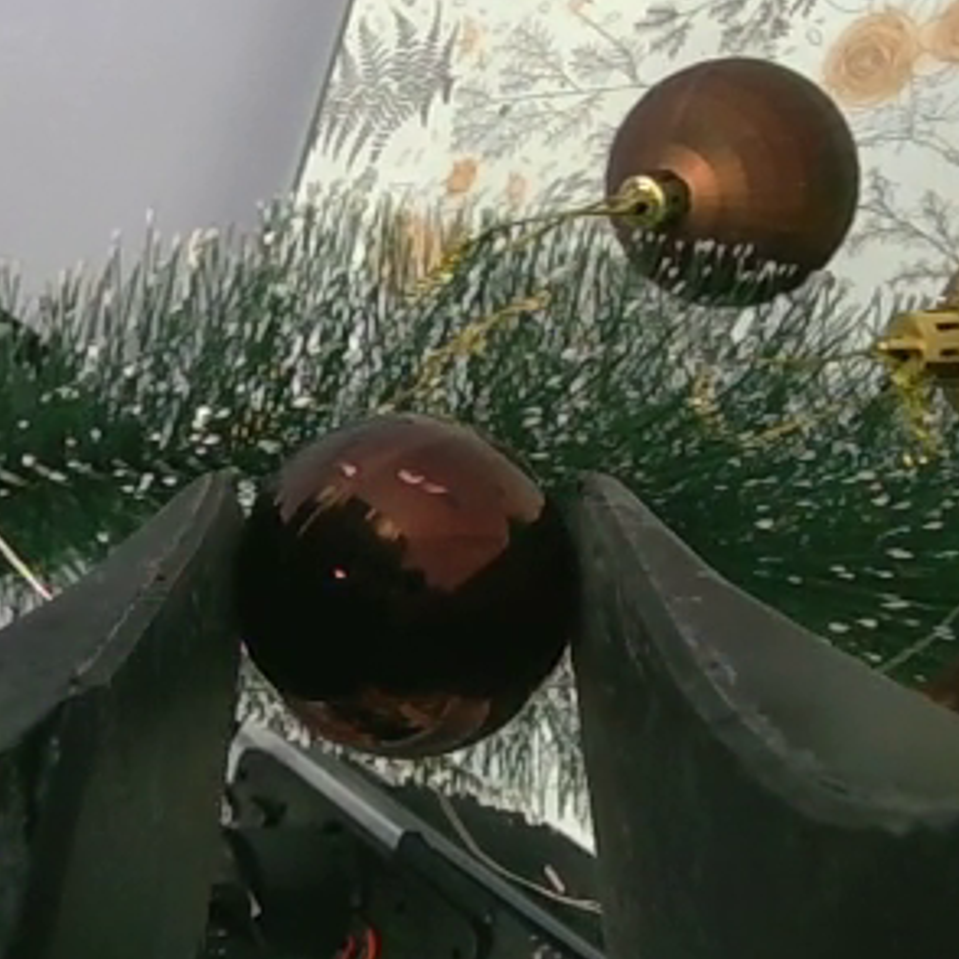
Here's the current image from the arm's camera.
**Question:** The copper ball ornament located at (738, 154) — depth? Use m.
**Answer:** That's 0.228 m.

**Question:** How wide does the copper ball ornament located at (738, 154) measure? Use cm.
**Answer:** Looks like 4.6 cm.

